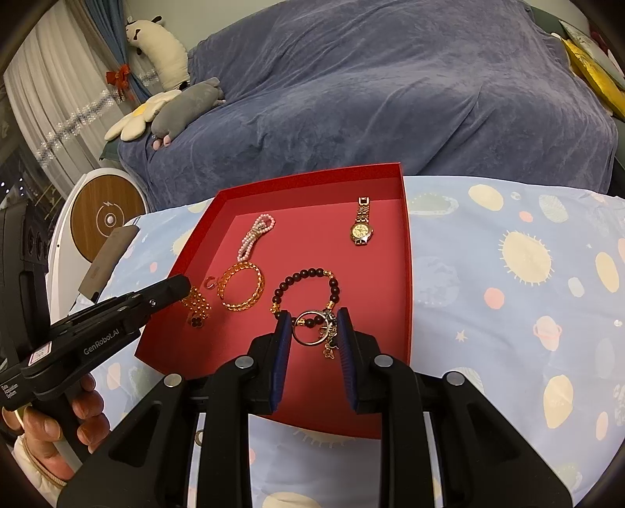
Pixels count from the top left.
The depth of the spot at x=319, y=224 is 28 centimetres.
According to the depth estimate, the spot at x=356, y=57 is 72 centimetres from the camera.
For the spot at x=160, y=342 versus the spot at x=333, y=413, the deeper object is the spot at x=160, y=342.
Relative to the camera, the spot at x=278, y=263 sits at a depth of 26 centimetres.
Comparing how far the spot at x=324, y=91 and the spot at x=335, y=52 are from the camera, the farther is the spot at x=335, y=52.
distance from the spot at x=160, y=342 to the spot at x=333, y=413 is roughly 19 centimetres
